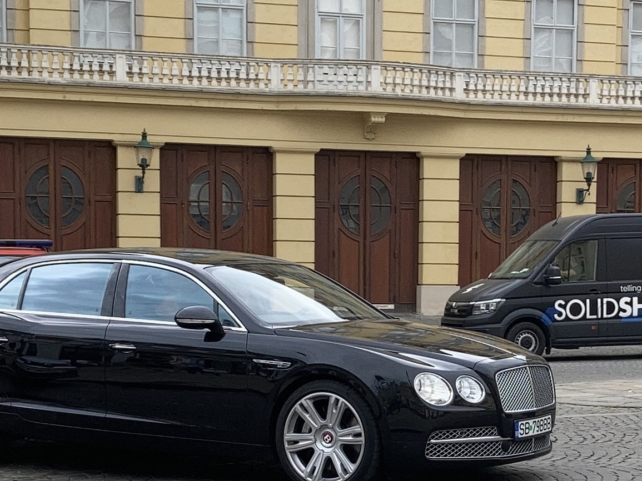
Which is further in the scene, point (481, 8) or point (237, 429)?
point (481, 8)

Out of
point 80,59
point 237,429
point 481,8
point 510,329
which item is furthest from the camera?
point 481,8

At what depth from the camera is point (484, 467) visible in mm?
8184

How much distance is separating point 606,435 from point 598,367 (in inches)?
310

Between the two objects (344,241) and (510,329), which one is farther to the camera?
(344,241)

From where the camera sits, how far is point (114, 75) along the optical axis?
27681 mm

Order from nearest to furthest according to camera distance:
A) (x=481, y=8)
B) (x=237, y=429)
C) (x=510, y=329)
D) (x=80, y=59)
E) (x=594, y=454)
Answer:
(x=237, y=429) < (x=594, y=454) < (x=510, y=329) < (x=80, y=59) < (x=481, y=8)

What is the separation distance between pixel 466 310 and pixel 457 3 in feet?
45.9

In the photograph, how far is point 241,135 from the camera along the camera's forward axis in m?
28.9

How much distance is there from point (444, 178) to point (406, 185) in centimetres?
96

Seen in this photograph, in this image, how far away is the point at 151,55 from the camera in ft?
92.2

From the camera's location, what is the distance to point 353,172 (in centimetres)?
3046

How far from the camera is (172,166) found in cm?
2886

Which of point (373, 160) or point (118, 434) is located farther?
point (373, 160)

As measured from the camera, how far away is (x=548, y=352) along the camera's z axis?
70.1 ft

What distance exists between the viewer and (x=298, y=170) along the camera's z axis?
97.2 feet

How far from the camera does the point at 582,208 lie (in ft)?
105

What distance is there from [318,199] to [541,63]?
7.39 m

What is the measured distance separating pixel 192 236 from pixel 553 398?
21.4 metres

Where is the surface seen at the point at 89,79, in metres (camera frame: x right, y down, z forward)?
(-5.10, -3.56, 27.45)

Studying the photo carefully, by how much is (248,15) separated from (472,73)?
5.58 meters

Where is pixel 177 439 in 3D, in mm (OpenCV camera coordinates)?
(-943, 1308, 8162)

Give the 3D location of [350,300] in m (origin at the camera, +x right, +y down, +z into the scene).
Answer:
(0.22, 0.44, 9.24)
